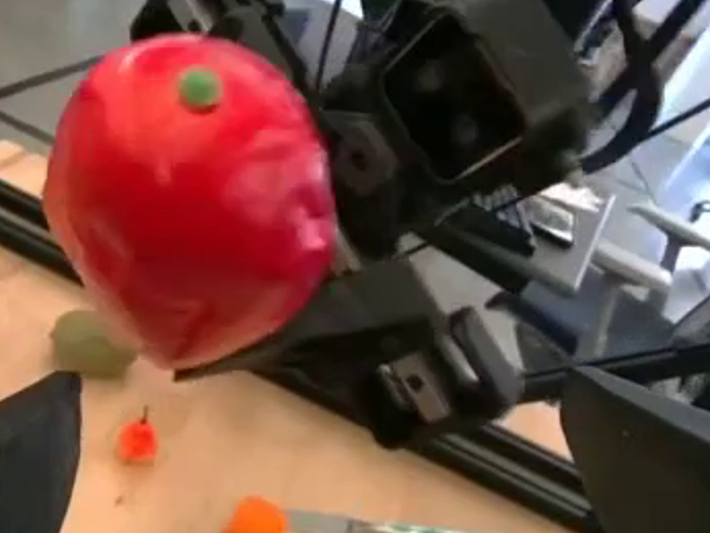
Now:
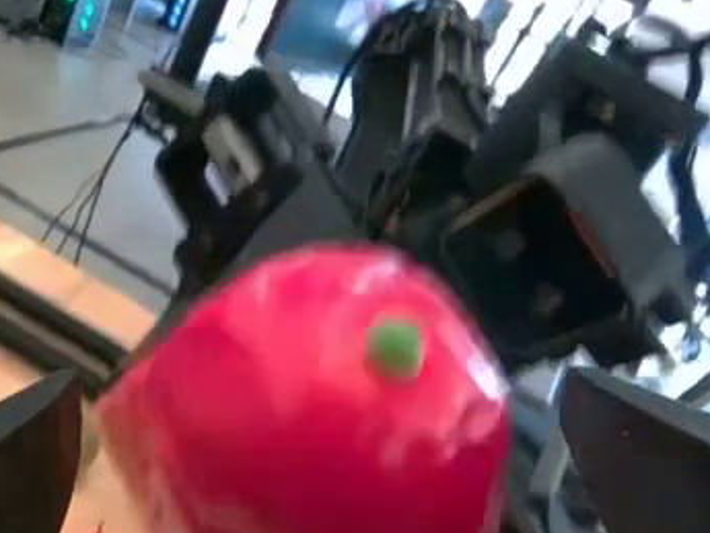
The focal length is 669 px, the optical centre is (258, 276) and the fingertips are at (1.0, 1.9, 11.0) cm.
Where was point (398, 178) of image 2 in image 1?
[377, 45]
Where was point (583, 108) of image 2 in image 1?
out of view
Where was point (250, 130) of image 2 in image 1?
out of view
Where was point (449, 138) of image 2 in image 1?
[415, 2]
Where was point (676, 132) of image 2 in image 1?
out of view
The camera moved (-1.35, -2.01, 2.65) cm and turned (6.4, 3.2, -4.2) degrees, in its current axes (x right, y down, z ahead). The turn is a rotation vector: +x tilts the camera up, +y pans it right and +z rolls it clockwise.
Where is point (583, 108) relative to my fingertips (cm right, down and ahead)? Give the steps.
Match in image 1: out of view, so can't triangulate
Estimated depth ~ 21.9 cm
Right of the camera = (x - centre x) * depth / focal length = (583 - 258) * 21.9 / 669 = 10.6 cm
Down from the camera = (y - centre y) * depth / focal length = (108 - 276) * 21.9 / 669 = -5.5 cm
Offset = (right, down, depth) - fingertips = (10.6, -5.5, 21.9) - (1.0, 1.9, 11.0) = (9.6, -7.4, 10.9) cm
Between the fingers? no
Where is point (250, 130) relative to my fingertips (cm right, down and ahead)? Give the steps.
Match in image 1: out of view, so can't triangulate
Estimated depth ~ 20.9 cm
Right of the camera = (x - centre x) * depth / focal length = (250 - 258) * 20.9 / 669 = -0.2 cm
Down from the camera = (y - centre y) * depth / focal length = (130 - 276) * 20.9 / 669 = -4.6 cm
Offset = (right, down, depth) - fingertips = (-0.2, -4.6, 20.9) - (1.0, 1.9, 11.0) = (-1.2, -6.5, 9.9) cm
Between the fingers? no
